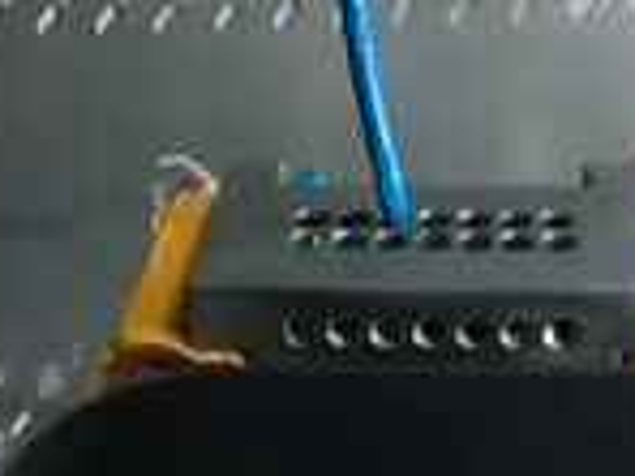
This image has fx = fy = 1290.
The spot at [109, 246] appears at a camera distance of 18.8 inches.
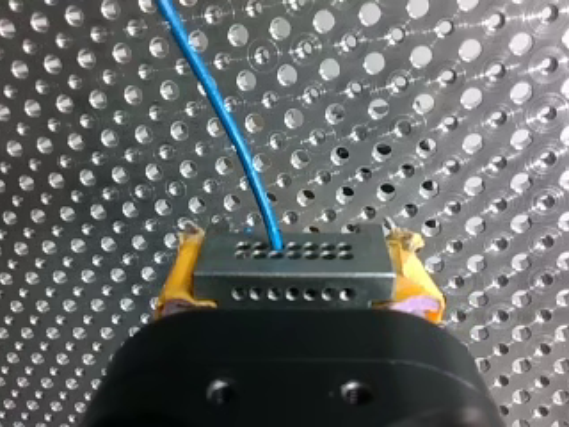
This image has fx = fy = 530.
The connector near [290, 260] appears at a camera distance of 4.6 inches.
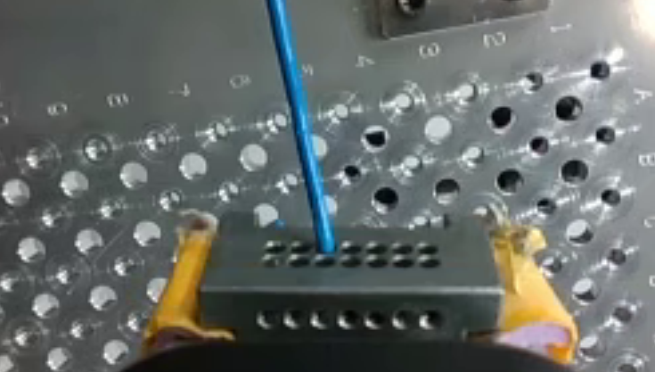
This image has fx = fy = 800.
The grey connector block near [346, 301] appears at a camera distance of 4.4 inches.
